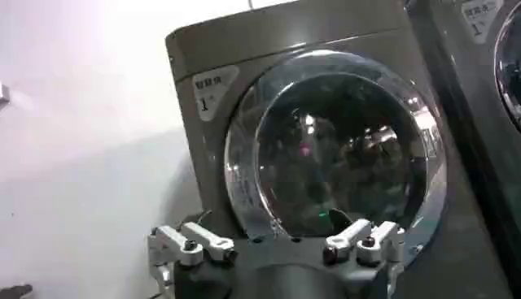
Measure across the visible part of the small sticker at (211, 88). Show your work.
Actual size ~ 8.5 cm
Opposite edges: (192, 78), (223, 95)
Apparent size = sqrt((223 - 192)**2 + (95 - 78)**2) = 35 px
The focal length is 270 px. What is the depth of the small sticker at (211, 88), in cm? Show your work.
Depth = focal length * actual size / apparent size = 270 * 8.5 / 35 = 65.6 cm
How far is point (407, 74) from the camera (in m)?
0.724
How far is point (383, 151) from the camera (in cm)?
70.6
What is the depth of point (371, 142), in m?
0.712
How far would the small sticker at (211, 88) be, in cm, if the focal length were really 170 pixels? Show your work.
Depth = focal length * actual size / apparent size = 170 * 8.5 / 35 = 41.3 cm
